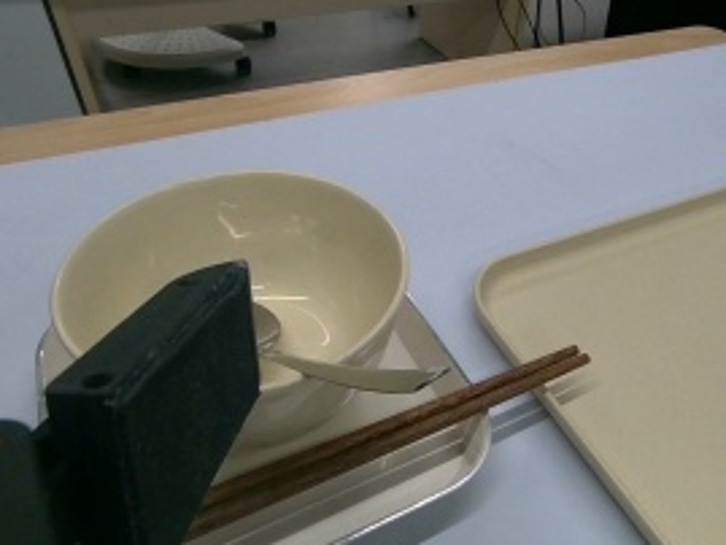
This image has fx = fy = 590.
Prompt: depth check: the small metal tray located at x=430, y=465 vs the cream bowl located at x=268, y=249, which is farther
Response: The cream bowl

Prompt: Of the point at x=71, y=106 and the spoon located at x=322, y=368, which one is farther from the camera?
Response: The point at x=71, y=106

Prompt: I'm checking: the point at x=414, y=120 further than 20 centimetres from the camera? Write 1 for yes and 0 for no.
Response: 1

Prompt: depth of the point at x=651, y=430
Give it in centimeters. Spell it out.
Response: Twenty-three centimetres

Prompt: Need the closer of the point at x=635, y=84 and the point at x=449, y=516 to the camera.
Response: The point at x=449, y=516

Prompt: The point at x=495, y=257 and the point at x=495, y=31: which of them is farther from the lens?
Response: The point at x=495, y=31

